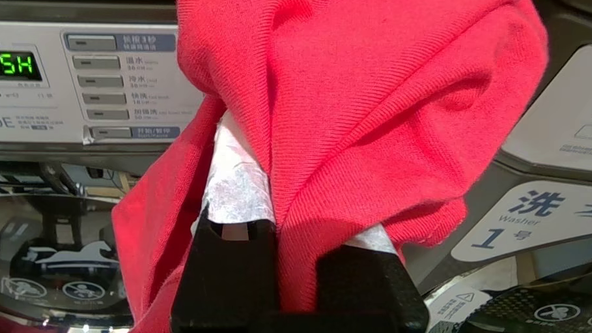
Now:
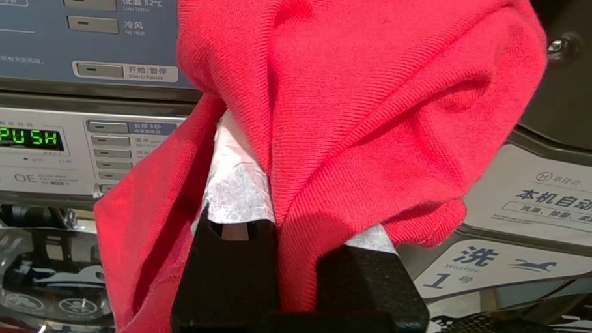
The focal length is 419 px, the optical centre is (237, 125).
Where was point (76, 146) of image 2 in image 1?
[56, 73]
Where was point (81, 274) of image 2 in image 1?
[83, 251]
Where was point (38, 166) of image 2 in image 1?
[14, 104]
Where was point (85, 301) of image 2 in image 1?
[91, 284]
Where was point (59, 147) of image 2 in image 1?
[36, 76]
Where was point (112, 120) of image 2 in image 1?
[95, 32]
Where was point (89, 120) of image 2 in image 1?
[67, 34]
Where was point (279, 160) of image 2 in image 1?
moved
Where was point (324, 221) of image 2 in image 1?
moved
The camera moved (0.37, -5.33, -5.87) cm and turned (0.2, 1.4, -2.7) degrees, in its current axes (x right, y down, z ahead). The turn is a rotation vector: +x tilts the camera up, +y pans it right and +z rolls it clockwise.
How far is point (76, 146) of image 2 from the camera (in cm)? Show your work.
Same point in image 1: (56, 73)
Lens distortion: small
Without the rotation = (56, 73) rotated by (-0.2, -1.4, 2.7) degrees = (46, 65)
Disparity in y = 65 − 146 = -81 px
Pixels from centre = 65 − 125 = -60 px
Depth = (focal length × move down − pixels from centre × move ahead) / disparity = (419 × (-5.33) − (-60) × (-5.87)) / (-81) = (-2233.27 − 352.2) / (-81) = -2585.47 / (-81) = 31.9 cm
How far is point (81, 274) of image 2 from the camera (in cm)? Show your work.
Same point in image 1: (83, 251)
Lens distortion: small
Without the rotation = (83, 251) rotated by (-0.2, -1.4, 2.7) degrees = (65, 246)
Disparity in y = 246 − 274 = -28 px
Pixels from centre = 246 − 125 = 121 px
Depth = (focal length × move down − pixels from centre × move ahead) / disparity = (419 × (-5.33) − 121 × (-5.87)) / (-28) = (-2233.27 − (-710.27)) / (-28) = -1523 / (-28) = 54.4 cm
